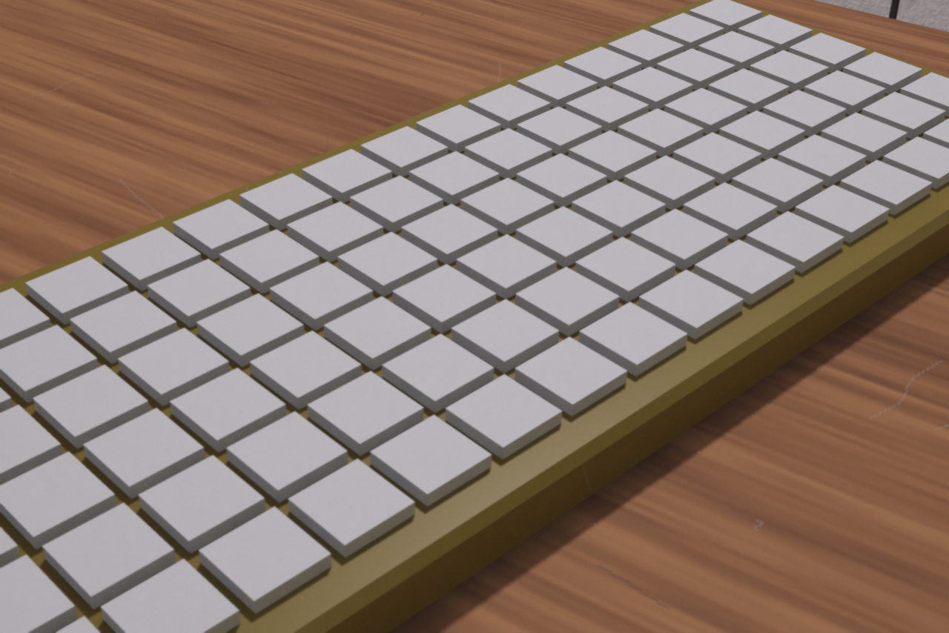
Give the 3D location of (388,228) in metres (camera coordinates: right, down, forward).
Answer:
(-0.020, -0.021, 0.328)

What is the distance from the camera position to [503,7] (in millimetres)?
477

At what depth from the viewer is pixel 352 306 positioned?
0.981 feet

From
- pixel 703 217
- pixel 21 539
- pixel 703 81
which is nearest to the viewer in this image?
pixel 21 539

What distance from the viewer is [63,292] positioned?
0.983ft

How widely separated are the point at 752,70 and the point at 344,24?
14.2 centimetres

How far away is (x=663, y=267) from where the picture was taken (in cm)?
31.0

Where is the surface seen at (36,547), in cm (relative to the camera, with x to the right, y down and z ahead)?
(-7.6, 4.0, 23.9)

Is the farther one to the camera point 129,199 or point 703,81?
point 703,81

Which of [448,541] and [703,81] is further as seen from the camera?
[703,81]

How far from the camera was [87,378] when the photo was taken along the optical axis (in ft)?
0.901

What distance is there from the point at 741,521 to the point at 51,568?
0.128m

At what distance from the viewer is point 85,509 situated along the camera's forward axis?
0.244m

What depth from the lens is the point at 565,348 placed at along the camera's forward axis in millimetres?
285

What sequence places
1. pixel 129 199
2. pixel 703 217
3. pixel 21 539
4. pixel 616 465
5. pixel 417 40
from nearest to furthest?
pixel 21 539
pixel 616 465
pixel 703 217
pixel 129 199
pixel 417 40

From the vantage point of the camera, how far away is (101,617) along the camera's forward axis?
8.93 inches

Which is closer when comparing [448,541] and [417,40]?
[448,541]

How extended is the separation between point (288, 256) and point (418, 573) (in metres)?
0.099

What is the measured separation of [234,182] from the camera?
374mm

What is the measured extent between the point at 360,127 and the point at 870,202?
0.148 m

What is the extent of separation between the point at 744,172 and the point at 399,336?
110 millimetres

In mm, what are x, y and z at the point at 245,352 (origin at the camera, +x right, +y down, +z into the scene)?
(-47, 7, 282)

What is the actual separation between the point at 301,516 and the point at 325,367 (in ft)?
0.137
